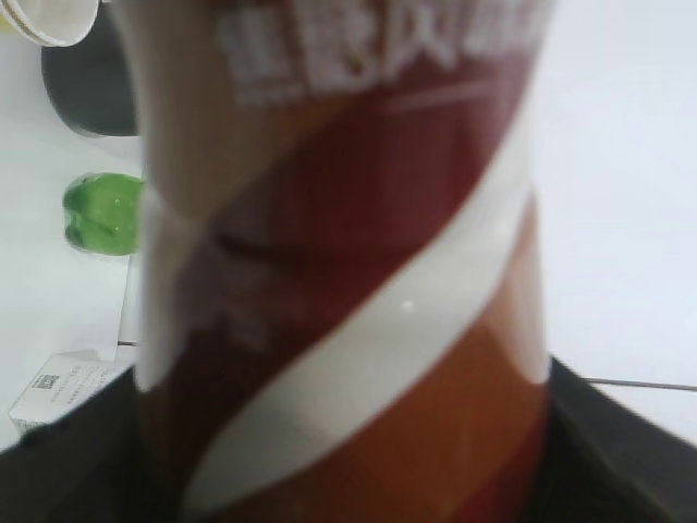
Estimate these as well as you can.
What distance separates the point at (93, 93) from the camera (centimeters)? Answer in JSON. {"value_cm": 39.6}
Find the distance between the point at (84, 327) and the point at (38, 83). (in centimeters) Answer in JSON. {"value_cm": 19.4}
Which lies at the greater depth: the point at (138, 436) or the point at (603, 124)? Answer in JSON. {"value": "point at (603, 124)"}
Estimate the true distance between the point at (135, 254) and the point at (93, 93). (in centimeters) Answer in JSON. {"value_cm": 17.4}
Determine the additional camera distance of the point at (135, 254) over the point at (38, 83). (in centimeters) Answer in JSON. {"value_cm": 12.3}
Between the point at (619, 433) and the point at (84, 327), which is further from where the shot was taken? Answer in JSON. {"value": "point at (84, 327)"}
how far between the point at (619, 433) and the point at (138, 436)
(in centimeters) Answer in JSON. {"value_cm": 6.6}
